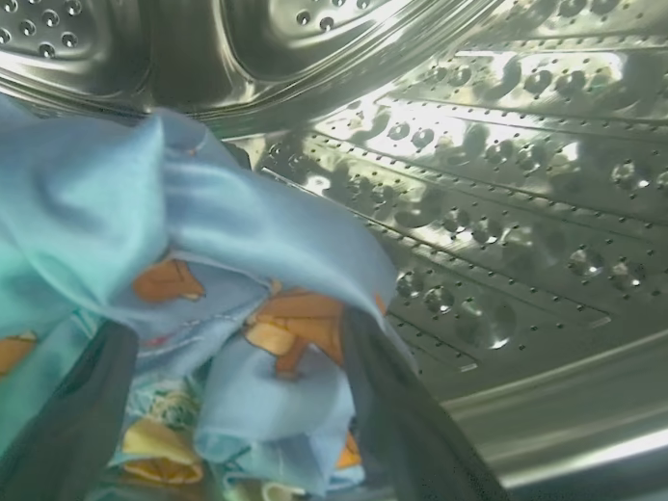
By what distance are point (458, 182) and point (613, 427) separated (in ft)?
0.59

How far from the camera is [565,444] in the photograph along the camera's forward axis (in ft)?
0.39

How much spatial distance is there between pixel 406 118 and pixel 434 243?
90 millimetres

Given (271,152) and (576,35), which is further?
(271,152)

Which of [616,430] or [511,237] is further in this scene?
[511,237]

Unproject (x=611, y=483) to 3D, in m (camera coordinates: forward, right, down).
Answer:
(0.112, 0.062, 0.052)

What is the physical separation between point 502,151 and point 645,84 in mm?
66

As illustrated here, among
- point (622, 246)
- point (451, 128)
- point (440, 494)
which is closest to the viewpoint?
point (440, 494)

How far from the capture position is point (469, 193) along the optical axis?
273 mm

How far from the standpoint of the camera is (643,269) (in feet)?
0.72

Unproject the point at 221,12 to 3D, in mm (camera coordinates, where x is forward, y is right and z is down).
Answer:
(286, -69, -147)

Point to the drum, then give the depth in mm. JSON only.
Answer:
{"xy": [503, 144], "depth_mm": 273}

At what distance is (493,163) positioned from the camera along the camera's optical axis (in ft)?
0.90

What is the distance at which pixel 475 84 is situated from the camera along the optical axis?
0.30 m

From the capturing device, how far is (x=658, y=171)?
225mm

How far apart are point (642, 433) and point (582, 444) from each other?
12mm

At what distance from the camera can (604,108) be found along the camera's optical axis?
0.25 meters

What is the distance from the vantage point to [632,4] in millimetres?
250
